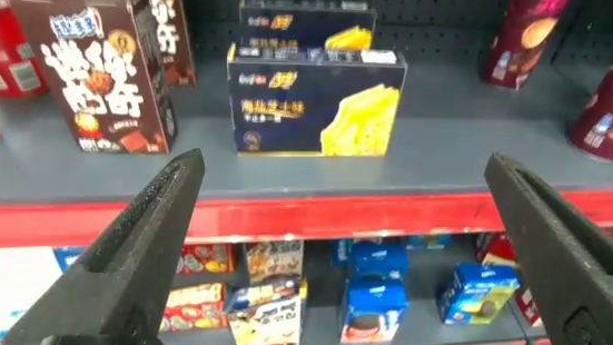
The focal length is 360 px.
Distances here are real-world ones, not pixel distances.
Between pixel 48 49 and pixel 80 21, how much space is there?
0.042 metres

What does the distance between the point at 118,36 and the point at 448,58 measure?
48.7cm

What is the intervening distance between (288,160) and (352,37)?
0.187 metres

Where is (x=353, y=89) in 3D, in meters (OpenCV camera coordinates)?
(0.044, -0.077, 0.346)

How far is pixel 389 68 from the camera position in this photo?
1.103 feet

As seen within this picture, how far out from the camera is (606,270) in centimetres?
7.6

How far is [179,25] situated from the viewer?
43.3 cm

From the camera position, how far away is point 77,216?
335 millimetres

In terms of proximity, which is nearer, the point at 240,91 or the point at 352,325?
the point at 240,91

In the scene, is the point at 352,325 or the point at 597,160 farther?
the point at 352,325

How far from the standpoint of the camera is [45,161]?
36.6 cm

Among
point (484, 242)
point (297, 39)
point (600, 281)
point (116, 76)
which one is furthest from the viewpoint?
point (484, 242)

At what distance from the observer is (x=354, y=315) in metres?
0.597

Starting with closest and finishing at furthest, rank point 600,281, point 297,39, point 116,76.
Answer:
point 600,281 → point 116,76 → point 297,39

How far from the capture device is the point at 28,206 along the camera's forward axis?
0.332m

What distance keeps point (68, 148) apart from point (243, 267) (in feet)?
1.370

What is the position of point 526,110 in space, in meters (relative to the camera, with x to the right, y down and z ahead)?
(0.304, -0.085, 0.504)

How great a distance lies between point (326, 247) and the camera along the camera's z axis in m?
0.783

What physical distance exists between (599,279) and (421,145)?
14.40 inches

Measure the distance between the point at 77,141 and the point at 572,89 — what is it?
0.673 metres

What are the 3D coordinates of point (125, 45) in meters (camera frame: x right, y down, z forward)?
(-0.146, -0.102, 0.304)

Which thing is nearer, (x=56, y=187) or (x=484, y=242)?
(x=56, y=187)

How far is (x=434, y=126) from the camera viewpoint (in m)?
0.458
